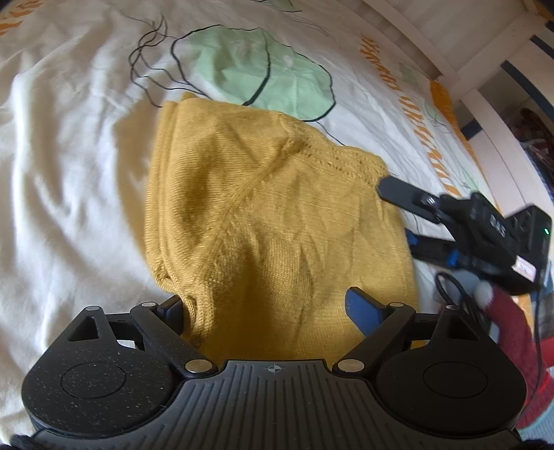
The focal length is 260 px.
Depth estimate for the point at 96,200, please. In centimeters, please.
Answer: approximately 12.4 cm
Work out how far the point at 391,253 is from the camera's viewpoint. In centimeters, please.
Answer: approximately 18.2 cm
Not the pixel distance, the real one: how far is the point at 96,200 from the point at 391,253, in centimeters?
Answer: approximately 20.4 cm
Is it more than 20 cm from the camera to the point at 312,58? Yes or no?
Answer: yes
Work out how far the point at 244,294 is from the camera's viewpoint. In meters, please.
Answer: approximately 0.132 m
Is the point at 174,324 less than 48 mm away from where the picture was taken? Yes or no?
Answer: no
